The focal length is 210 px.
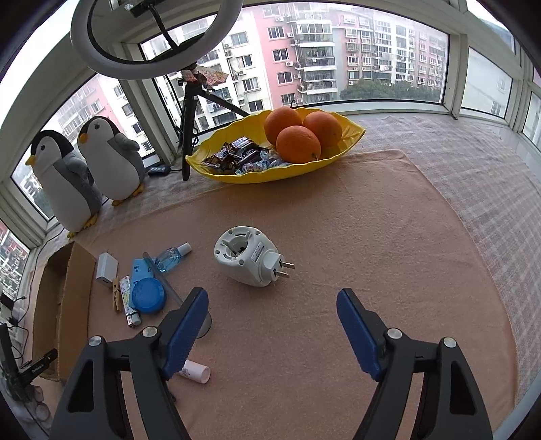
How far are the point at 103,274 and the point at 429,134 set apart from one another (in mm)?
735

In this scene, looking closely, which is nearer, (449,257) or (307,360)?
(307,360)

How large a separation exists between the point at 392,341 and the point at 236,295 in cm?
18.7

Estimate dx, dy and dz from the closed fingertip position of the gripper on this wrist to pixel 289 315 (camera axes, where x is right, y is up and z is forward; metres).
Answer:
(0.018, -0.047, 0.076)

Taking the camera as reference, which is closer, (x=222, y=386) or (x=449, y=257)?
(x=222, y=386)

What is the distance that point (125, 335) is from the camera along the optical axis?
0.701 feet

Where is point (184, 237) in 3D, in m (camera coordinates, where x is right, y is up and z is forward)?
(-0.131, -0.004, 0.295)

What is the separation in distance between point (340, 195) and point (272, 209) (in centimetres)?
10.1

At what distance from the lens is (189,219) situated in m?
0.32

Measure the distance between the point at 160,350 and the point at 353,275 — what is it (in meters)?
0.20

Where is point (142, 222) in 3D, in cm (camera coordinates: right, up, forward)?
(-24.1, 2.3, 33.8)

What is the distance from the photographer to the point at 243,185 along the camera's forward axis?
336mm

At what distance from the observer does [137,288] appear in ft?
0.76

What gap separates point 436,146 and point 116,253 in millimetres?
701

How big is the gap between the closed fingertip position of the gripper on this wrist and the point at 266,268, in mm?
74

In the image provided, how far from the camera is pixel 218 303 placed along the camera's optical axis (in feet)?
0.74

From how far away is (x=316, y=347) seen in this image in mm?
181

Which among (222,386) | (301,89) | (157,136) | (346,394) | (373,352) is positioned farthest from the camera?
(301,89)

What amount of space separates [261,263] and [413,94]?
0.69 metres

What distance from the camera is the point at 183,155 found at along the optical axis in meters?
0.35

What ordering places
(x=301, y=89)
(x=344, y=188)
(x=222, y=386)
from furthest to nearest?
(x=301, y=89) > (x=344, y=188) > (x=222, y=386)

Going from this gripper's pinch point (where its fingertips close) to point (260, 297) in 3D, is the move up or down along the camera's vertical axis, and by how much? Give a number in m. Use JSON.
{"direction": "down", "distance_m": 0.032}

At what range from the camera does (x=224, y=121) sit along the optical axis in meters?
0.44

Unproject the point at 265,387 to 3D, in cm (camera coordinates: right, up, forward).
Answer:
(-0.6, -14.9, 16.5)

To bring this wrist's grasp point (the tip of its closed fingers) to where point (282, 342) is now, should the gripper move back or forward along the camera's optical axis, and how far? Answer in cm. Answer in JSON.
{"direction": "forward", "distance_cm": 6.1}

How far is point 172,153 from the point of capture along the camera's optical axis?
1.426ft

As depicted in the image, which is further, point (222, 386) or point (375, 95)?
point (375, 95)
